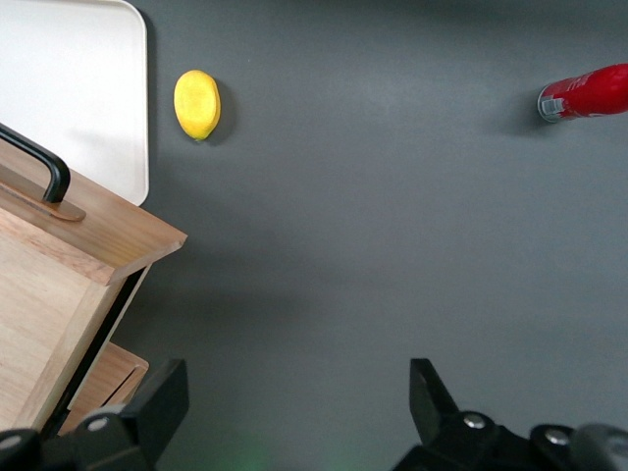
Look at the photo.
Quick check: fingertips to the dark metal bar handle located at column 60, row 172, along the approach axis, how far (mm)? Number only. 128
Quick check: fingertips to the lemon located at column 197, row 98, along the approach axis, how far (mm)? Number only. 344
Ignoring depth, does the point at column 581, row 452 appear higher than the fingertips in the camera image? no
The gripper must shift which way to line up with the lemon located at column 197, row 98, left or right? left
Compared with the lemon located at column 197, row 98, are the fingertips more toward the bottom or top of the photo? bottom
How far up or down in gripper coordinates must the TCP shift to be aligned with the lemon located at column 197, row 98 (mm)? up 183
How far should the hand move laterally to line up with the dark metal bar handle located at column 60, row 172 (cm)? left 17.8
